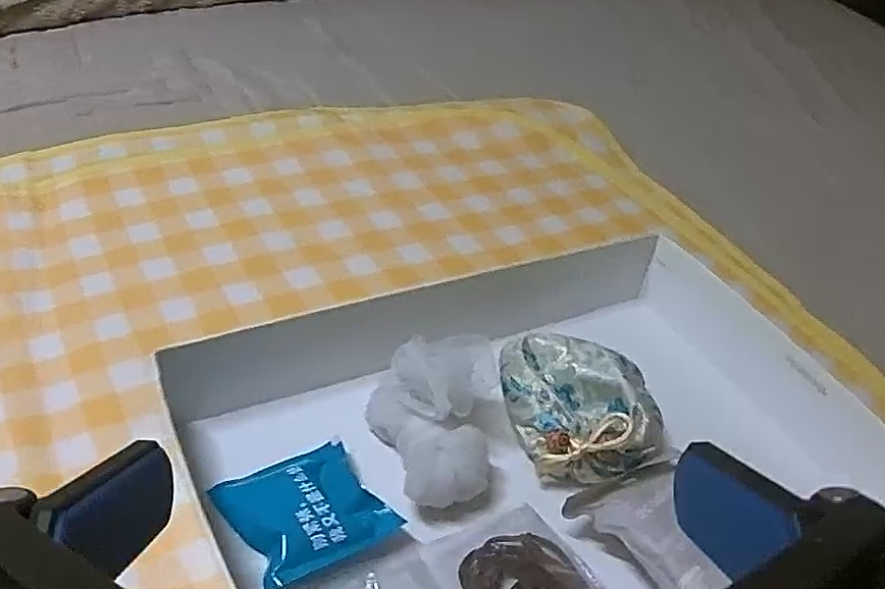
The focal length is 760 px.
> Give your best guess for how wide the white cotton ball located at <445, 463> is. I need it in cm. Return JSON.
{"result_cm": 3.8}
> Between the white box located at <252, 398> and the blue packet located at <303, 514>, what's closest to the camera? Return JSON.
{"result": "blue packet"}
